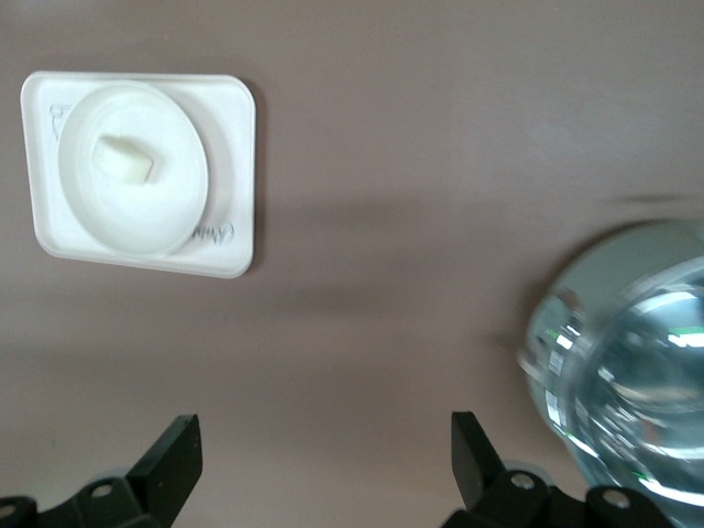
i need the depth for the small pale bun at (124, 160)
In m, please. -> 0.457 m
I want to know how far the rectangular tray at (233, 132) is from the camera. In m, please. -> 0.466 m
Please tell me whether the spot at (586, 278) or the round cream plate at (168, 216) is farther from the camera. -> the round cream plate at (168, 216)
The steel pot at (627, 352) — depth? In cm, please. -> 37.7 cm
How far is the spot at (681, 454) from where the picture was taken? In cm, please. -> 37.0 cm
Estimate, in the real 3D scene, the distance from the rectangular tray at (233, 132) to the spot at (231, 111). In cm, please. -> 2.2 cm
